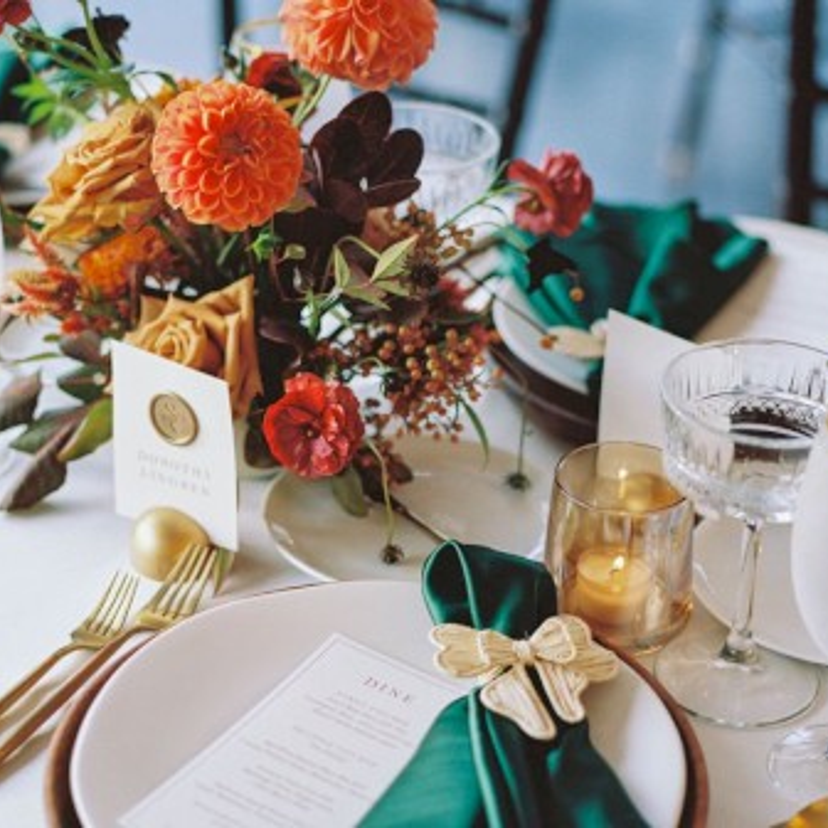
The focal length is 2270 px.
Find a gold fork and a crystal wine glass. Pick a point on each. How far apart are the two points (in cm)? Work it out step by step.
Gold fork: at (146, 622), depth ~ 100.7 cm
Crystal wine glass: at (750, 484), depth ~ 92.2 cm
Difference in the image plane ~ 26.1 cm
Depth difference = 100.7 - 92.2 = 8.5 cm
Distance = sqrt(difference in the image plane**2 + depth difference**2) = sqrt(26.1**2 + 8.5**2) = 27.4 cm
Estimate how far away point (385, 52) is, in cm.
100.6
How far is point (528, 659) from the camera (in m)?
0.93
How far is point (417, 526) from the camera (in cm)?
108.8
